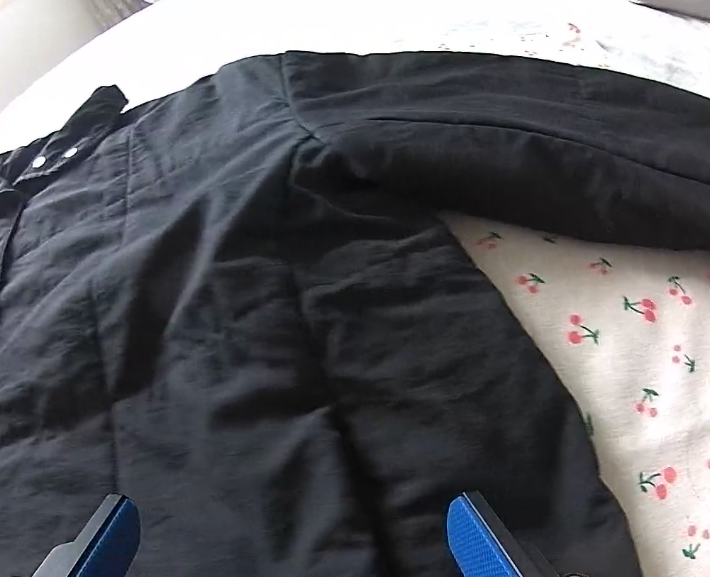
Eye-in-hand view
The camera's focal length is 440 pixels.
In terms of depth, which comes first from the camera: pixel <325, 284> or pixel <186, 270>?
pixel <325, 284>

Distance of pixel <220, 119> from the lens?
29.4 cm

Find out if pixel <358, 515> is farther than 20 cm from the camera
no

Report the depth value at pixel <155, 476>.
14.6 cm

